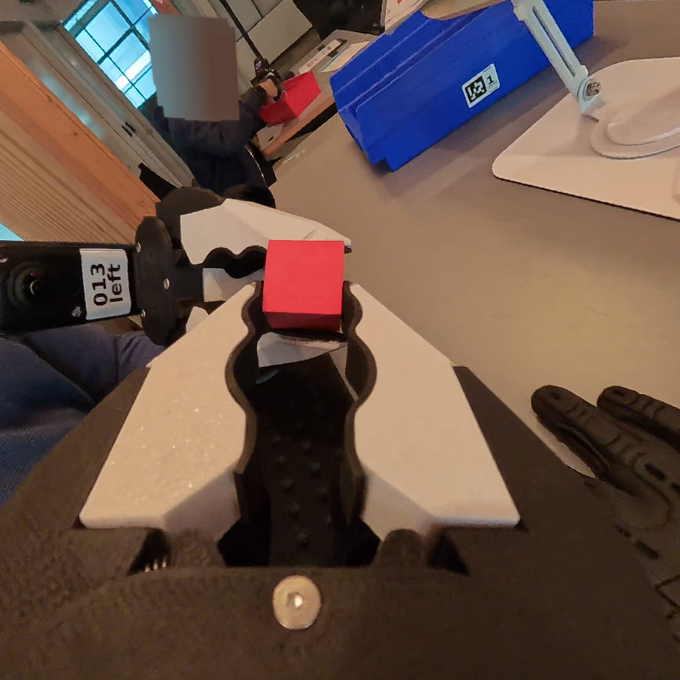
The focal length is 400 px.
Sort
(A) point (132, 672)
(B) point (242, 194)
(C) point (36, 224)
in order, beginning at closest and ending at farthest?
(A) point (132, 672)
(B) point (242, 194)
(C) point (36, 224)

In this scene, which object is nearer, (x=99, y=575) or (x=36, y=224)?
(x=99, y=575)

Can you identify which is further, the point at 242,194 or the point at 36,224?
the point at 36,224

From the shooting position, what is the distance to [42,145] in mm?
559

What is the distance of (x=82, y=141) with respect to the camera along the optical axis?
647 millimetres

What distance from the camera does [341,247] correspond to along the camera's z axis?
131 millimetres

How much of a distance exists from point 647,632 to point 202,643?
0.06 m

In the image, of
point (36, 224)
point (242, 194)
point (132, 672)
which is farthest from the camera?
point (36, 224)

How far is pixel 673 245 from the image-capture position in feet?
0.95

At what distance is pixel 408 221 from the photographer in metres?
0.47

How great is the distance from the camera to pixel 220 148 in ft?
5.63

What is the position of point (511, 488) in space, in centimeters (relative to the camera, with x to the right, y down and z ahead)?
(2.8, 2.4, 7.2)

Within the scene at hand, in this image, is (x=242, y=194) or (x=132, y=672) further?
(x=242, y=194)

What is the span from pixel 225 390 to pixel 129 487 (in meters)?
0.03

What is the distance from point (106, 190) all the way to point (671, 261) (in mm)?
746

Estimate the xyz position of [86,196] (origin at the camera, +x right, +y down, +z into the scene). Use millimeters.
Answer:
(-424, -241, 621)

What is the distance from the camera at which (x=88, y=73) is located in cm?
428.5

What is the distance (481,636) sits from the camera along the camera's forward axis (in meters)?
0.05

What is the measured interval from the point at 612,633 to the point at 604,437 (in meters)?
0.19

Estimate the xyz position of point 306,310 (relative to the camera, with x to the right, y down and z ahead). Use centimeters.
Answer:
(-1.1, -1.0, 12.6)

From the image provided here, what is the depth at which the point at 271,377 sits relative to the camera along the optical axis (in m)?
0.39

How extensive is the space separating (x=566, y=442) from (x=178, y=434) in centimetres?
23.6

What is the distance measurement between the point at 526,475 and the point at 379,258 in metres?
0.40
